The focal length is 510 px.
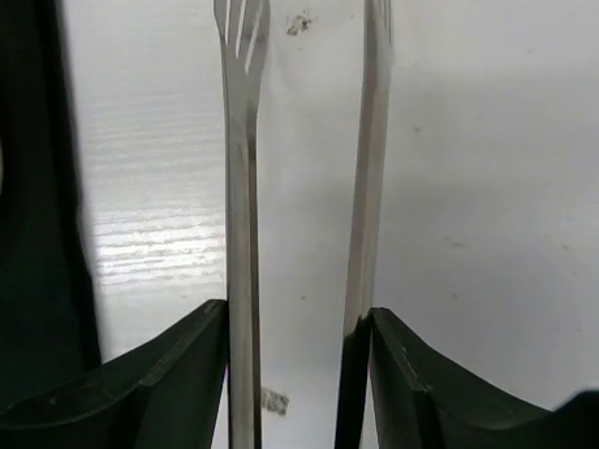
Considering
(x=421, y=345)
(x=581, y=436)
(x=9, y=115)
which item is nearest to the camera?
(x=581, y=436)

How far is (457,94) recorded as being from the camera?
230mm

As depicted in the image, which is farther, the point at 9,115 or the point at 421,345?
the point at 9,115

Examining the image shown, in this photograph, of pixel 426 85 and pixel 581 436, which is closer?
pixel 581 436

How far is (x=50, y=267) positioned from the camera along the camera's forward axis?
21.9 centimetres

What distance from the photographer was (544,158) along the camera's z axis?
0.759ft

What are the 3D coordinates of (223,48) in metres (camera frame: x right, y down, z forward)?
(-0.033, -0.076, 0.228)

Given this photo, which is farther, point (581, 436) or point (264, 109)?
point (264, 109)

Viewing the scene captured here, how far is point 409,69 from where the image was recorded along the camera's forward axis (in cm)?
22.9

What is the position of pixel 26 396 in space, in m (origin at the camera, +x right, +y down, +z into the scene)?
(-0.119, 0.075, 0.221)

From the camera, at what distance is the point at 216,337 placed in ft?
0.44

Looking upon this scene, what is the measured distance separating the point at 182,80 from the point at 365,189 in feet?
0.31

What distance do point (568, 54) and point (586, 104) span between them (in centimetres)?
2.4

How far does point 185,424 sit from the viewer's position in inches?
4.10

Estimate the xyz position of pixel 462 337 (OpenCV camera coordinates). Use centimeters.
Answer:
(7.7, 5.3, 23.5)

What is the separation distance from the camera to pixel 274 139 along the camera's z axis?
0.23 m

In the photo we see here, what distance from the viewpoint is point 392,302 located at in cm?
23.4

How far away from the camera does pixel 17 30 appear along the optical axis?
21.7 cm

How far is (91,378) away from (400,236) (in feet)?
0.55

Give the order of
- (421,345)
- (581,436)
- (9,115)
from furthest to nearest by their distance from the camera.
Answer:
1. (9,115)
2. (421,345)
3. (581,436)

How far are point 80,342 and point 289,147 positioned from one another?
125 mm

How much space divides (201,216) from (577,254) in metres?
0.17

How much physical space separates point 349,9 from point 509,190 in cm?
10.8
